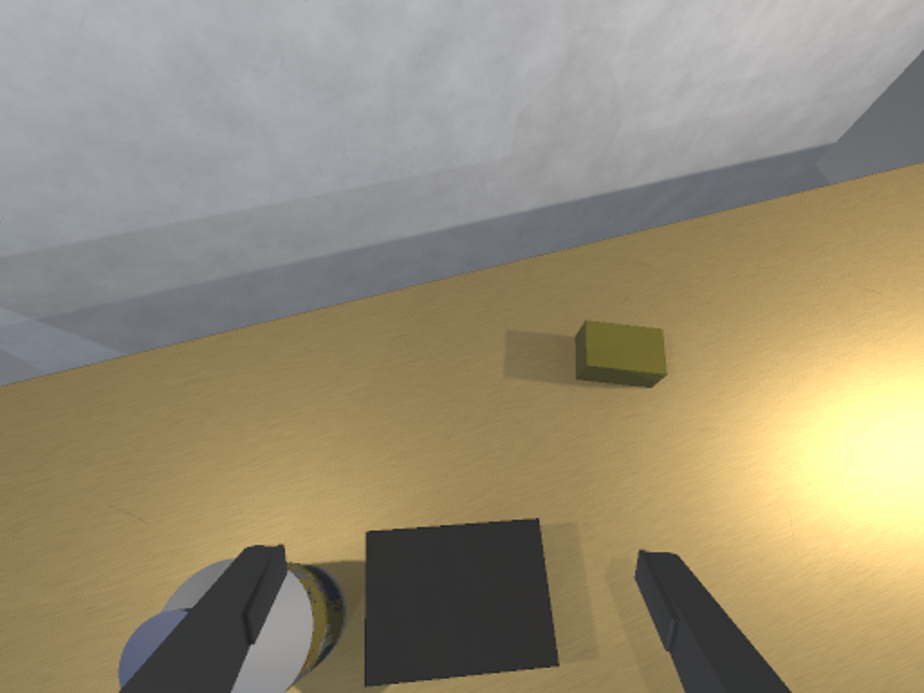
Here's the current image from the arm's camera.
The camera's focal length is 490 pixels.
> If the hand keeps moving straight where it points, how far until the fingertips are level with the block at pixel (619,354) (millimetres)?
318
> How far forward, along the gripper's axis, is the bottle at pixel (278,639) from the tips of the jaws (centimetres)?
7.7
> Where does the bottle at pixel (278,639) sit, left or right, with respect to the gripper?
left
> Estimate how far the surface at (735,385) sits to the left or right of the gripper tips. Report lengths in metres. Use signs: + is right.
0.255
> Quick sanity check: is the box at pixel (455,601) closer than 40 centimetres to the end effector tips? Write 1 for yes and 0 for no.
1
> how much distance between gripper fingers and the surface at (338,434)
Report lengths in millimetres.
326
